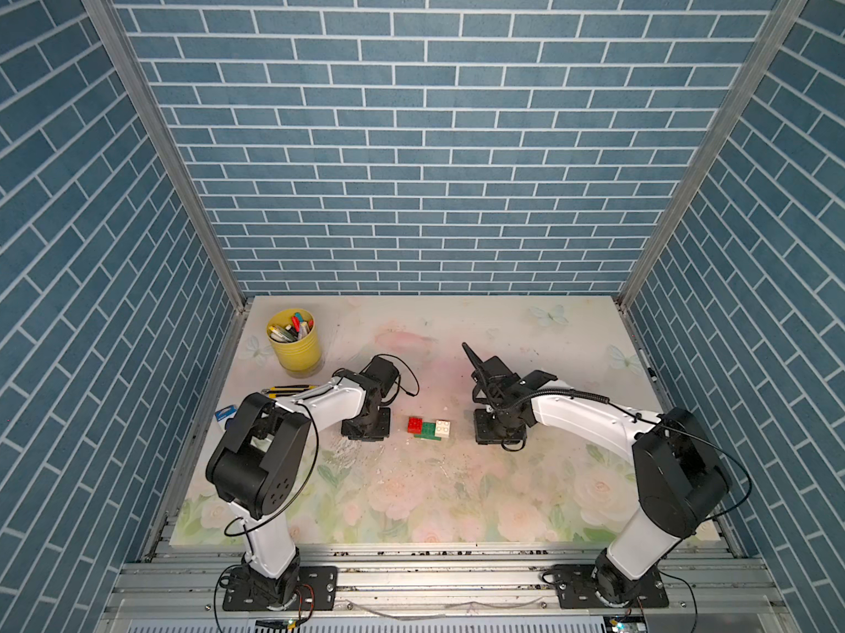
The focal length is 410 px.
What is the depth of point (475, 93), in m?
0.823
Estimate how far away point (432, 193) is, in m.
0.993
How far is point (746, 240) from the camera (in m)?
0.823
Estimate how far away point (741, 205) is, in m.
0.841
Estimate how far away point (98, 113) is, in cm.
72.2
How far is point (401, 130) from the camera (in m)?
0.879
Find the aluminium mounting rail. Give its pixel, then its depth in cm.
(393, 600), 74.5 cm
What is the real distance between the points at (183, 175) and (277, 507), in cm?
81.5
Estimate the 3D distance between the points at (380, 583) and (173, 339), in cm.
69.4
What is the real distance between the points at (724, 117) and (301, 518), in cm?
121.1
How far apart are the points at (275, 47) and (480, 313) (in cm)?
79.7
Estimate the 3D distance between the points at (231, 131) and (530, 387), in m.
0.826
